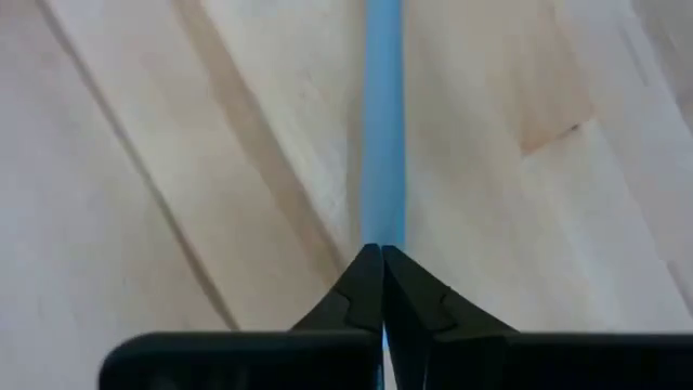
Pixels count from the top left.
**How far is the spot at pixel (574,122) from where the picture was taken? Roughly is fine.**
Approx. 0.16 m

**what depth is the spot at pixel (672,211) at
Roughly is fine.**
Approx. 0.17 m

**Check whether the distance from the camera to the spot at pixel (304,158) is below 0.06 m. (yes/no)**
No

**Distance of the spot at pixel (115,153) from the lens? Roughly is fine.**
Approx. 0.12 m

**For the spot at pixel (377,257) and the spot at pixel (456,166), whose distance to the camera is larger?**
The spot at pixel (456,166)

